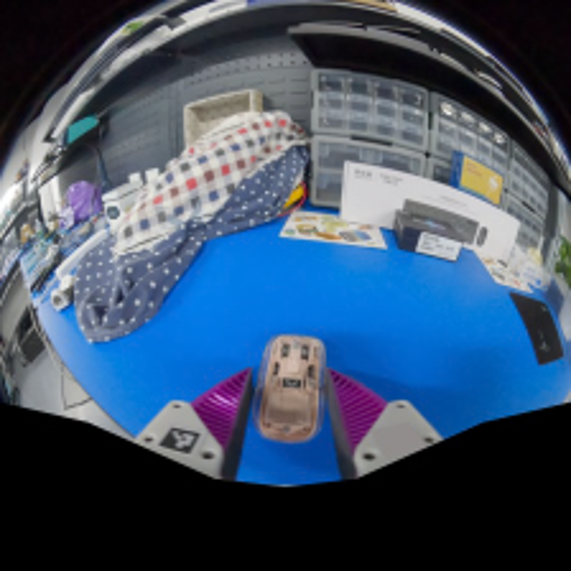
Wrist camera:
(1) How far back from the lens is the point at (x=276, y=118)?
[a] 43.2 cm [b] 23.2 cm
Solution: [a]
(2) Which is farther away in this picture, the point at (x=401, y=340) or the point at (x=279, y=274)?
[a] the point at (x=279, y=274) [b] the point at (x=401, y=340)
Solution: [a]
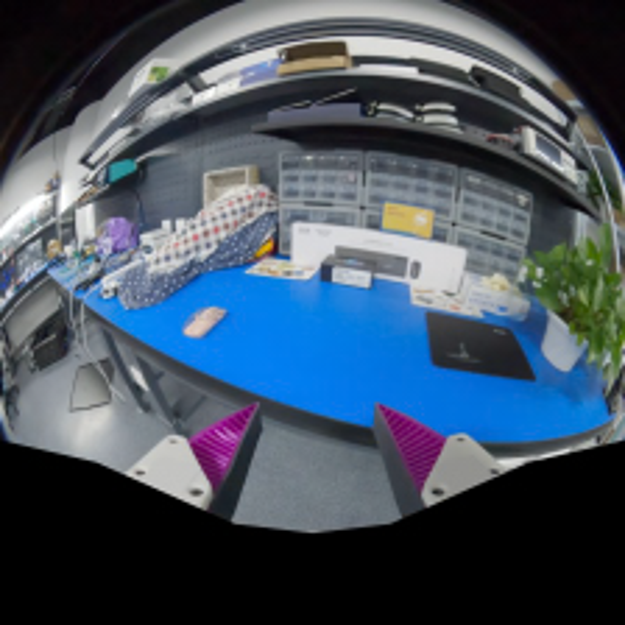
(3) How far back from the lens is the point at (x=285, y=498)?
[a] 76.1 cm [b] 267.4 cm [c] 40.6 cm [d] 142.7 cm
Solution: [a]
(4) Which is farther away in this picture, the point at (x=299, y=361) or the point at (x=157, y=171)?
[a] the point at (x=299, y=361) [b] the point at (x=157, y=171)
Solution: [b]
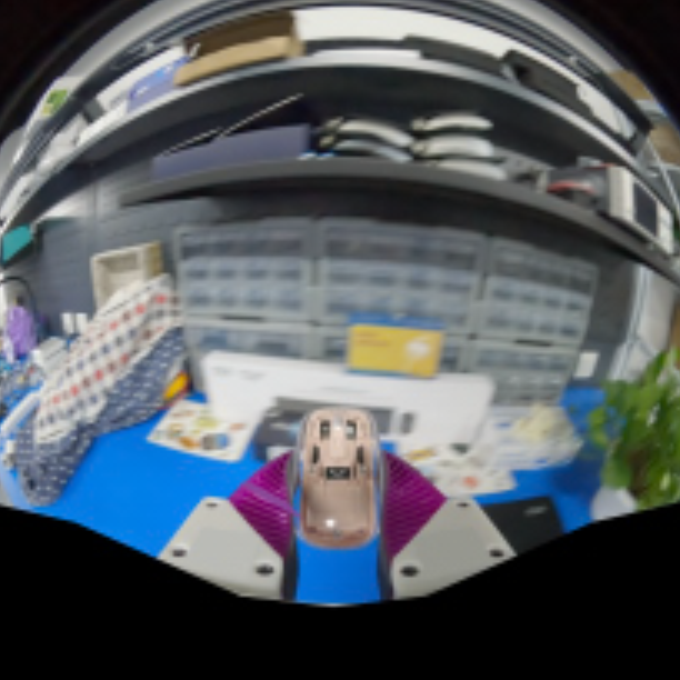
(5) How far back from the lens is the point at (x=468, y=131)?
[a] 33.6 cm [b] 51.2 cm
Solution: [a]
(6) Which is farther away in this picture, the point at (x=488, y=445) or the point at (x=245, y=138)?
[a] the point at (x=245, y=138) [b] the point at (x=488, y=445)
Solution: [b]
